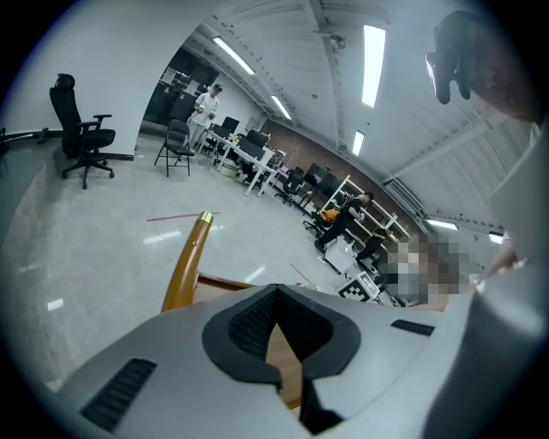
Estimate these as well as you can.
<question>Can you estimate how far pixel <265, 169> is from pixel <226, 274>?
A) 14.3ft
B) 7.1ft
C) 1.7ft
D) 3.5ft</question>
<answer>B)</answer>
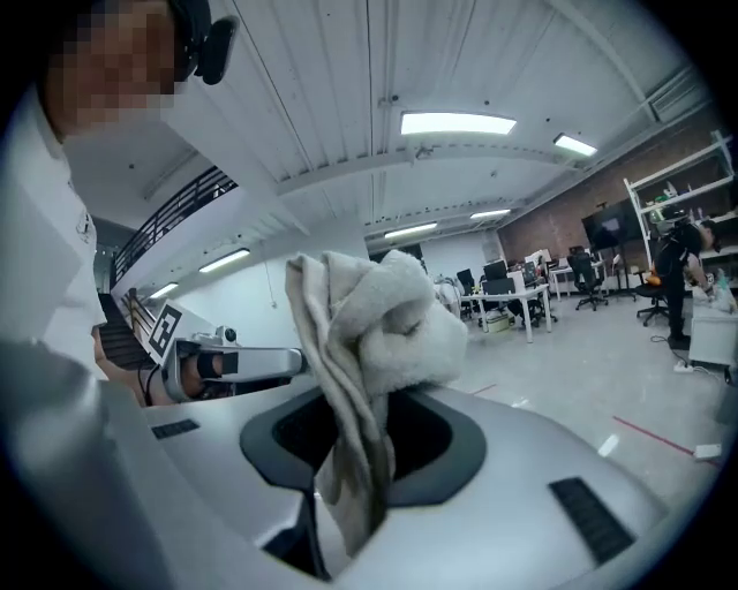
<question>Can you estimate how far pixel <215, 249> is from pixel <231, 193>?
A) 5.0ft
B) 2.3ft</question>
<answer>A)</answer>
